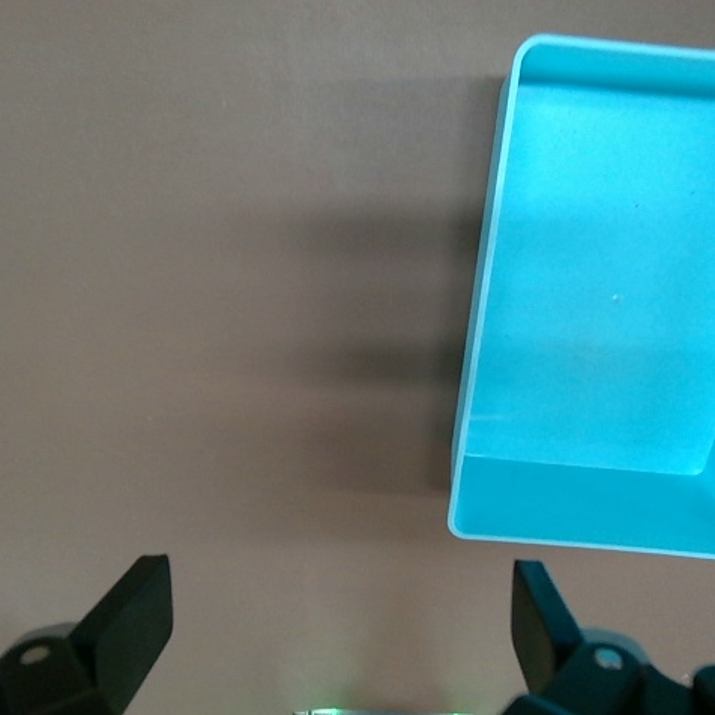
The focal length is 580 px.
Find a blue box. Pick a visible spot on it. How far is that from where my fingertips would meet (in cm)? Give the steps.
Where the fingertips would meet: at (347, 574), depth ≈ 16.4 cm
Blue box: at (637, 287), depth ≈ 44.5 cm
Ahead = object depth - fingertip depth = 44.5 - 16.4 = 28.1 cm
Right of the fingertips ≈ 20.5 cm
Down from the fingertips ≈ -11.8 cm
Distance = √(ahead² + right² + down²) = √(28.1² + 20.5² + (-11.8)²) = 36.7 cm
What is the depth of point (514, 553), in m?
0.539
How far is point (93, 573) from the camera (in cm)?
56.7
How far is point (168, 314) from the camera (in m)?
0.469
